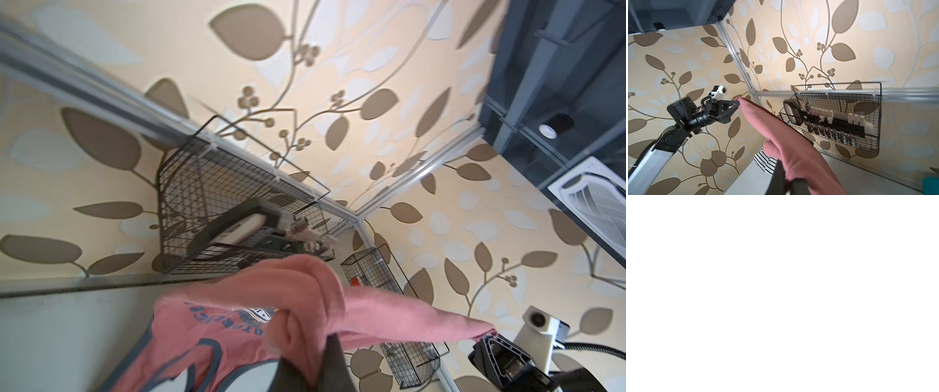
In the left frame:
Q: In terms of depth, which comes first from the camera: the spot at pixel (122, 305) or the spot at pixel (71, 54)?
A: the spot at pixel (71, 54)
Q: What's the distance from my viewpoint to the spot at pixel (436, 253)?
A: approx. 72.9 cm
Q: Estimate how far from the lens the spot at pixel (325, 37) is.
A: approx. 32.3 cm
